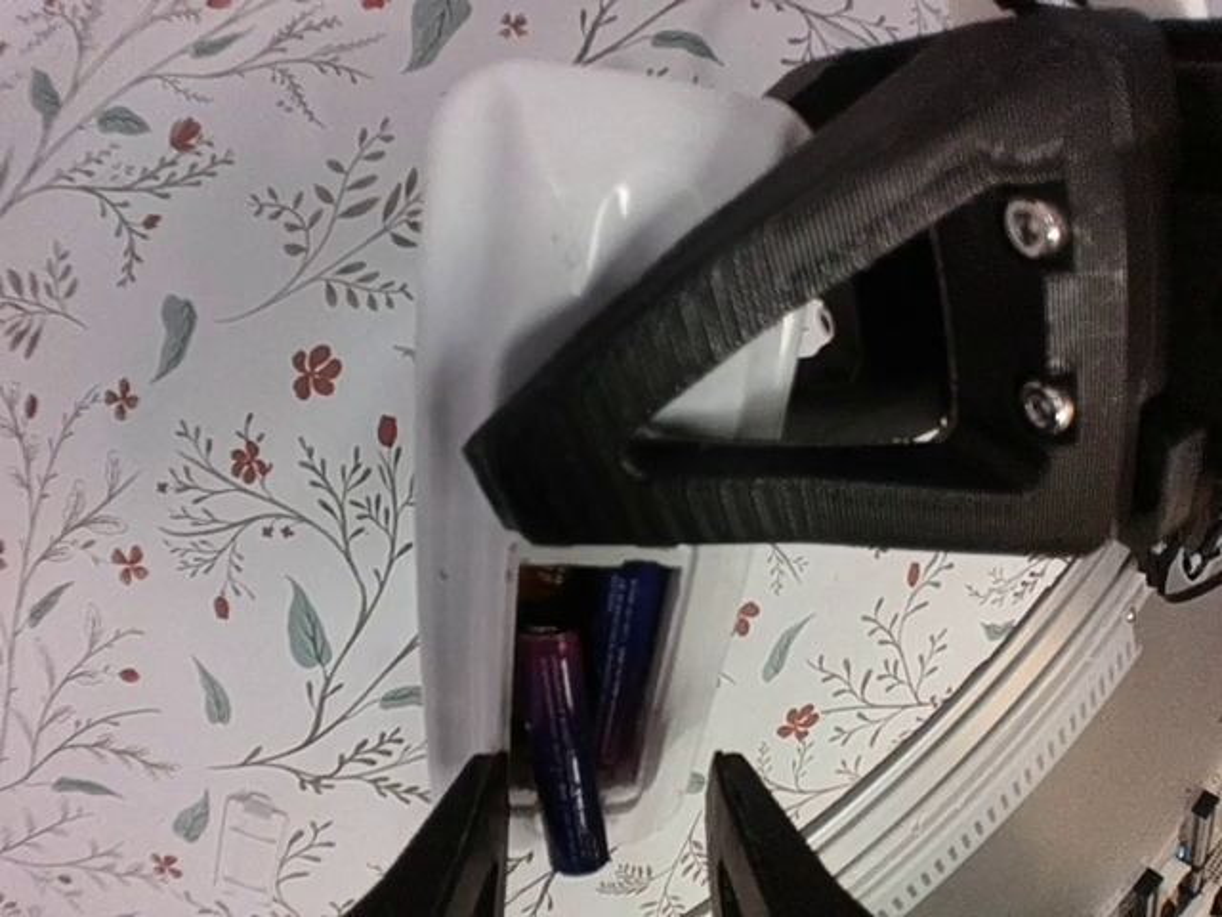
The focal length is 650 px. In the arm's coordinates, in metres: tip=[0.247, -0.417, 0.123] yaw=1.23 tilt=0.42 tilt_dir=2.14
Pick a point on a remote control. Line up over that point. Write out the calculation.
Remote control: pixel (573, 230)
Where the gripper would land: (607, 786)
Offset right in the picture ≈ -0.008 m
Offset up in the picture ≈ 0.078 m
Picture right, in the arm's axes = (cos(yaw), sin(yaw)) = (cos(1.23), sin(1.23)) = (0.334, 0.942)
Picture up, in the arm's axes = (-sin(yaw), cos(yaw)) = (-0.942, 0.334)
Move = offset right · picture right + offset up · picture up = -0.008 · (0.334, 0.942) + 0.078 · (-0.942, 0.334) = (-0.076, 0.019) m
New position = tip + move = (0.247, -0.417) + (-0.076, 0.019) = (0.171, -0.398) m
Length of the move = √((-0.076)² + 0.019²) = 0.078 m
Lined up before moving (within 0.02 m)? 0.078 ≥ 0.02, so no
